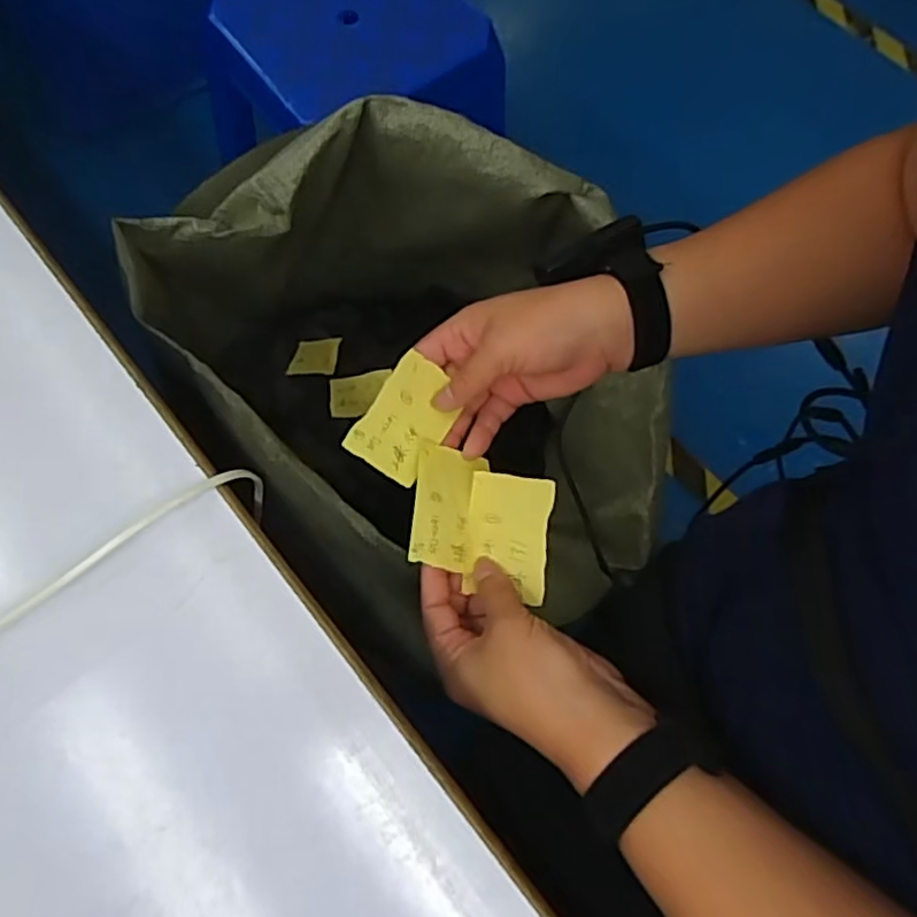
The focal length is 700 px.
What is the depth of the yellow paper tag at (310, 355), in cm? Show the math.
Edge pixels: (286, 373), (342, 339)
Actual span ≈ 7.4 cm
Span in pixels = √((342 − 286)² + (373 − 339)²) = 66 px
Distance from the camera = focal length × actual span / span in pixels = 700 × 7.4 / 66 = 78.5 cm
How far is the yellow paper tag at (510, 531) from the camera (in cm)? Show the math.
Edge pixels: (541, 479), (529, 606)
Actual span ≈ 7.8 cm
Span in pixels = √((541 − 529)² + (606 − 479)²) = 128 px
Distance from the camera = focal length × actual span / span in pixels = 700 × 7.8 / 128 = 42.7 cm
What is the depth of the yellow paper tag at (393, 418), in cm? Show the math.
Edge pixels: (441, 369), (374, 468)
Actual span ≈ 7.6 cm
Span in pixels = √((441 − 374)² + (468 − 369)²) = 120 px
Distance from the camera = focal length × actual span / span in pixels = 700 × 7.6 / 120 = 44.3 cm
